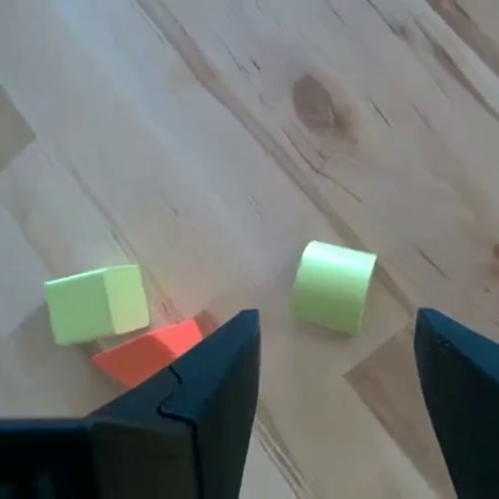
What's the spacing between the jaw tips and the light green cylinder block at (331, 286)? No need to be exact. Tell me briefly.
7 centimetres from the fingertips.
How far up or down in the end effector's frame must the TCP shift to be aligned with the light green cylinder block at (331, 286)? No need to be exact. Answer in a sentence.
Move 2 centimetres down.
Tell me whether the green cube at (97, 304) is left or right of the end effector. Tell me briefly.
Left, judging by the image.
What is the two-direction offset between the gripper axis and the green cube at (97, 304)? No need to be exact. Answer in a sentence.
Go 10 centimetres left and 3 centimetres down.
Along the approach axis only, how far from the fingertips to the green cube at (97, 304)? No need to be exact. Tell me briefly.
7 centimetres more.
